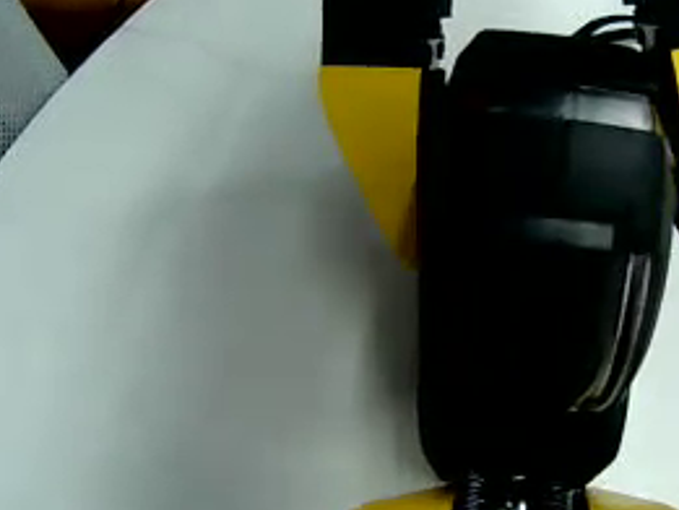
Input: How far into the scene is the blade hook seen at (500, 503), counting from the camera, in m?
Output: About 0.107 m.
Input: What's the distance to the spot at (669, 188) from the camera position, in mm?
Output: About 79 mm.
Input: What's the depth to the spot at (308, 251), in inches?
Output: About 7.1 in.
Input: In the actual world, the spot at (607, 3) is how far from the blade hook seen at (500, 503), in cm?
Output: About 28.7 cm.
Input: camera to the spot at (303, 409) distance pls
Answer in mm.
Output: About 147 mm.
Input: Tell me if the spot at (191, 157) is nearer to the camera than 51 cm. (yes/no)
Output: Yes.
